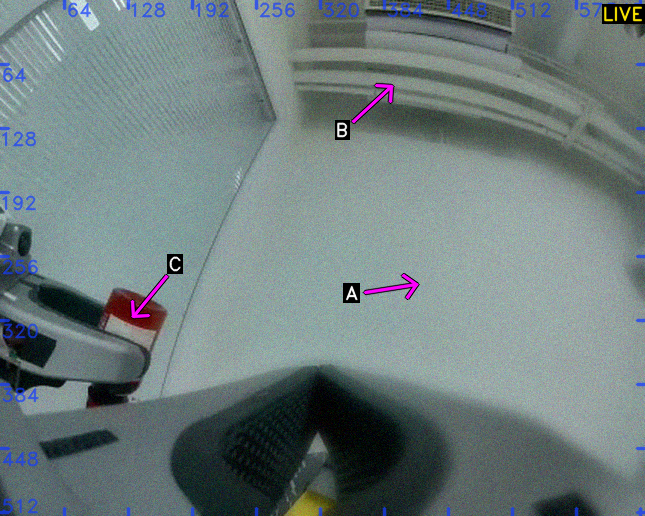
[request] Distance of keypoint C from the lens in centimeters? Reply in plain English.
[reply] Depth: 13.8 cm.
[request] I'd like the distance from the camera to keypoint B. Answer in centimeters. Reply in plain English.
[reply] Close to 124.3 cm.
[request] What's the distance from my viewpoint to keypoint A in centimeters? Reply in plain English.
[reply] 112.8 cm.
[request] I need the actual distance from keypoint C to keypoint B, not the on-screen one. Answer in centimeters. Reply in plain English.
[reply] 170.6 cm or so.
